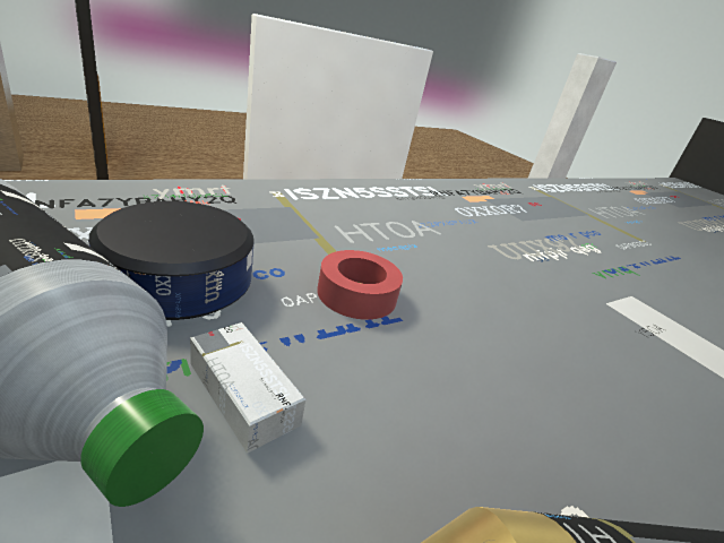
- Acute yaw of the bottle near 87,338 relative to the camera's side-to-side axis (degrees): 36
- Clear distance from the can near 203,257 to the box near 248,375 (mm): 29
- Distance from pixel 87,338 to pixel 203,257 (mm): 97
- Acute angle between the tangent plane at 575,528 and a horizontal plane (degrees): 35
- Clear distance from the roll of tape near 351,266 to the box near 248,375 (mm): 63
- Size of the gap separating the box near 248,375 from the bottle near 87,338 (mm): 16
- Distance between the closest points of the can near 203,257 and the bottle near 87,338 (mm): 9
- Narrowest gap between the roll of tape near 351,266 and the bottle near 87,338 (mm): 103
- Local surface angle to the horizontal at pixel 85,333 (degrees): 33
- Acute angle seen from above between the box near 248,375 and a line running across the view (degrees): 50
